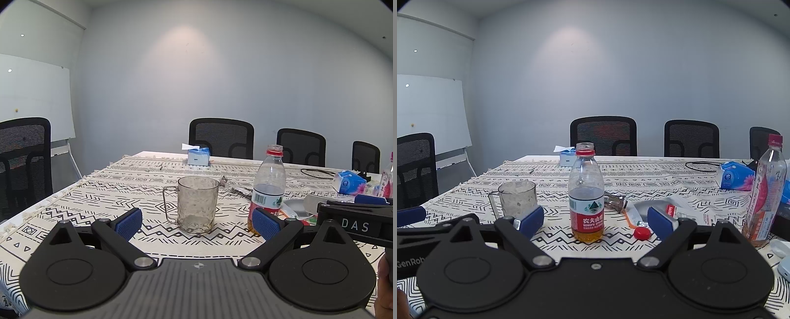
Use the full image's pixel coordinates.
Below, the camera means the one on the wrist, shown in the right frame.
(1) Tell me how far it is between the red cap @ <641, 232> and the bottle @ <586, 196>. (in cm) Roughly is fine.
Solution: About 13 centimetres.
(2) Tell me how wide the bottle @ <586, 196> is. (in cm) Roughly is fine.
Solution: About 6 centimetres.
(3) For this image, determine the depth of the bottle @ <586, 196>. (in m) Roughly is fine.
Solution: About 0.30 metres.
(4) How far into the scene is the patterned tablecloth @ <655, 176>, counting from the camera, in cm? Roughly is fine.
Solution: About 70 centimetres.
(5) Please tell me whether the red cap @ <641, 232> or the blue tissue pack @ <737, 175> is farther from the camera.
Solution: The blue tissue pack.
